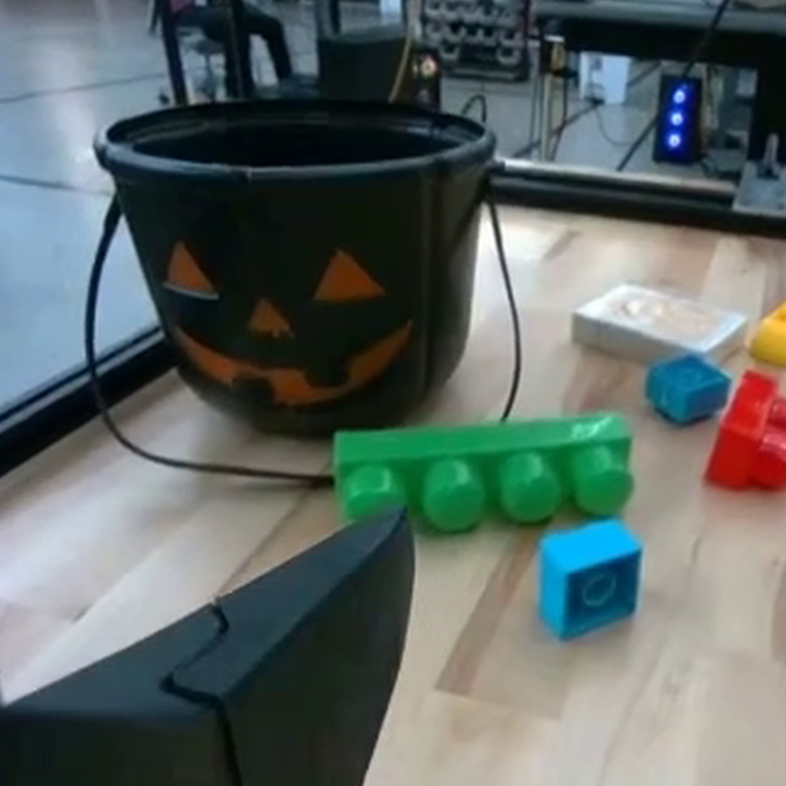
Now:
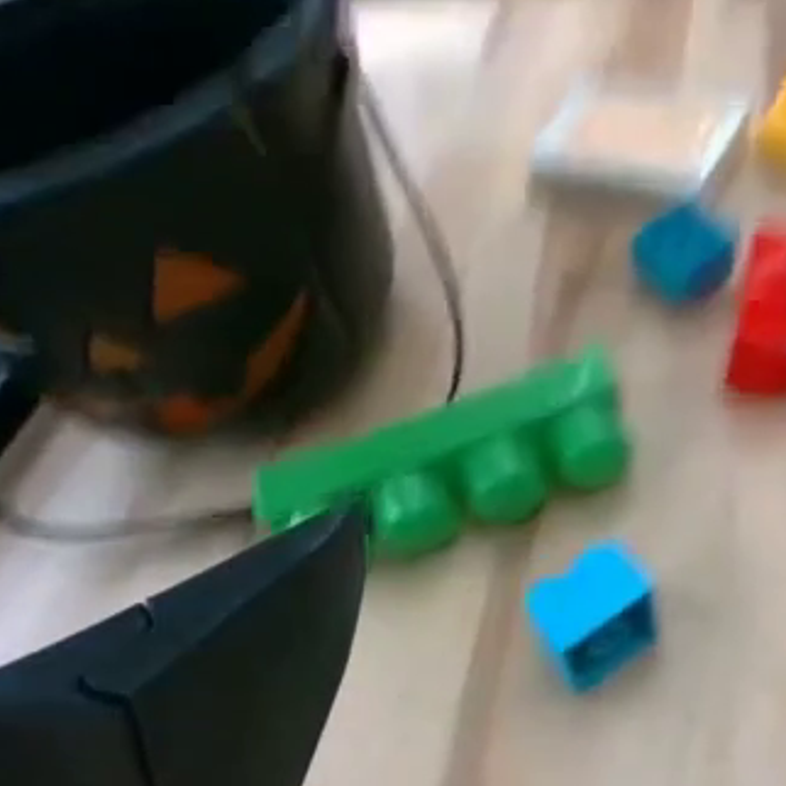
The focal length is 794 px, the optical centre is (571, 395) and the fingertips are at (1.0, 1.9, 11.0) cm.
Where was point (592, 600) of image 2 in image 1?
[594, 546]
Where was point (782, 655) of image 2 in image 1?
[729, 640]
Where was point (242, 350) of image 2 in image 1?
[357, 348]
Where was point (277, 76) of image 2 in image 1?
[457, 161]
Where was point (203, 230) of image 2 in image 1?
[371, 248]
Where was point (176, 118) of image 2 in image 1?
[388, 163]
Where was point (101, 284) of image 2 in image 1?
[292, 259]
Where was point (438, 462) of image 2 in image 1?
[481, 460]
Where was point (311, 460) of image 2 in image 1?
[382, 437]
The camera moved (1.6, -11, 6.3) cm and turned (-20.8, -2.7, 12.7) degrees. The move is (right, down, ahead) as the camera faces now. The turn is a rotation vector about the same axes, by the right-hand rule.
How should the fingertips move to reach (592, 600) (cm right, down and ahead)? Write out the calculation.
In image 1: (594, 546)
Lens distortion: small
Without the rotation = (594, 546) rotated by (20.8, 2.7, -12.7) degrees = (632, 244)
Shift in y = 244 − 600 = -356 px
Pixels from centre = 244 − 395 = -151 px
Depth = (focal length × move down − pixels from centre × move ahead) ÷ shift = (794 × (-11) − (-151) × 6.3) ÷ (-356) = (-8734 − (-951.3)) ÷ (-356) = -7782.7 ÷ (-356) = 21.9 cm
Right of the camera = (x − centre x) × depth ÷ focal length = (592 − 571) × 21.9 ÷ 794 = 0.6 cm
Down from the camera = (y − centre y) × depth ÷ focal length = (600 − 395) × 21.9 ÷ 794 = 5.7 cm
From the fingertips = (right, down, depth) − fingertips = (0.6, 5.7, 21.9) − (1.0, 1.9, 11.0) = (-0.4, 3.8, 10.9) cm
Would the fingertips close on that exact spot? no
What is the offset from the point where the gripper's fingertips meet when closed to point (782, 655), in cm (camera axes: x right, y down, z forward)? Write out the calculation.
In image 1: (729, 640)
Lens distortion: small
Without the rotation = (729, 640) rotated by (20.8, 2.7, -12.7) degrees = (780, 304)
Shift in y = 304 − 655 = -351 px
Pixels from centre = 304 − 395 = -91 px
Depth = (focal length × move down − pixels from centre × move ahead) ÷ shift = (794 × (-11) − (-91) × 6.3) ÷ (-351) = (-8734 − (-573.3)) ÷ (-351) = -8160.7 ÷ (-351) = 23.2 cm
Right of the camera = (x − centre x) × depth ÷ focal length = (782 − 571) × 23.2 ÷ 794 = 6.2 cm
Down from the camera = (y − centre y) × depth ÷ focal length = (655 − 395) × 23.2 ÷ 794 = 7.6 cm
From the fingertips = (right, down, depth) − fingertips = (6.2, 7.6, 23.2) − (1.0, 1.9, 11.0) = (5.2, 5.7, 12.2) cm
Would the fingertips close on that exact spot? no
